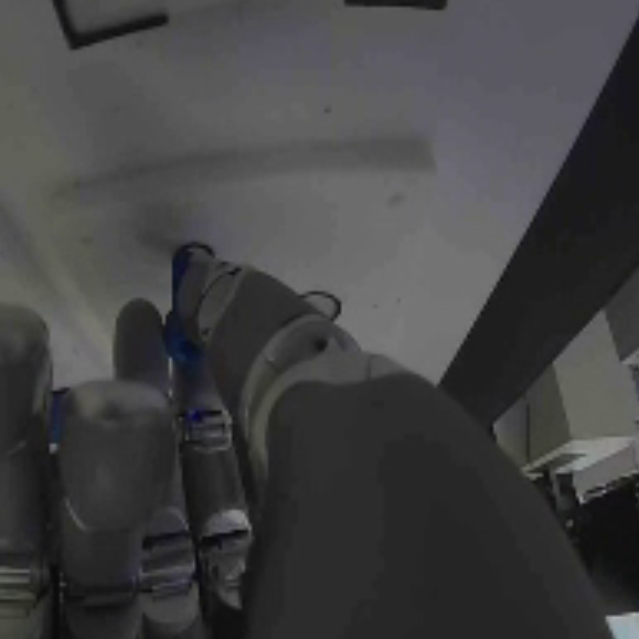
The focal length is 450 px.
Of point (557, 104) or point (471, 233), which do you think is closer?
point (557, 104)

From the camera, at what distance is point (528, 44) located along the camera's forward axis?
103 mm

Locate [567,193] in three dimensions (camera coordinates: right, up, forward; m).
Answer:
(0.090, 0.041, 0.152)

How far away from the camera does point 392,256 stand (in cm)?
15.8

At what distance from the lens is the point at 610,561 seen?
1261 millimetres

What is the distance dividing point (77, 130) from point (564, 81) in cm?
12.7

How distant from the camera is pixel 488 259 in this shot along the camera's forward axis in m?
0.173

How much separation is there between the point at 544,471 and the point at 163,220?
1.738 metres

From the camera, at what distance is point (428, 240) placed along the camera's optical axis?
0.519 feet

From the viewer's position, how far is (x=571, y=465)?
1600 millimetres

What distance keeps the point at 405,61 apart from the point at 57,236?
0.328 feet

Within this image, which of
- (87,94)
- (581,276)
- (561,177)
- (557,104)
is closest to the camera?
(87,94)

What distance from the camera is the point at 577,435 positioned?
1326mm

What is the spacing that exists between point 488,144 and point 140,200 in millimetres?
99

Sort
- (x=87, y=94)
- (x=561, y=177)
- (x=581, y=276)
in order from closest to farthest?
(x=87, y=94)
(x=561, y=177)
(x=581, y=276)

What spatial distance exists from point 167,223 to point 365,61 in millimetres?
64

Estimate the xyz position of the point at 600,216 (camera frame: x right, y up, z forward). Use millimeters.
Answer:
(113, 39, 164)

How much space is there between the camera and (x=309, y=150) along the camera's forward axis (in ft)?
0.397

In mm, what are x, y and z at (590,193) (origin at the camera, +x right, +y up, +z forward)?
(101, 43, 153)

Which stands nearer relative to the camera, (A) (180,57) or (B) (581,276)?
(A) (180,57)

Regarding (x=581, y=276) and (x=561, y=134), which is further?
(x=581, y=276)

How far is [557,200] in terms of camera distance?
0.505 feet
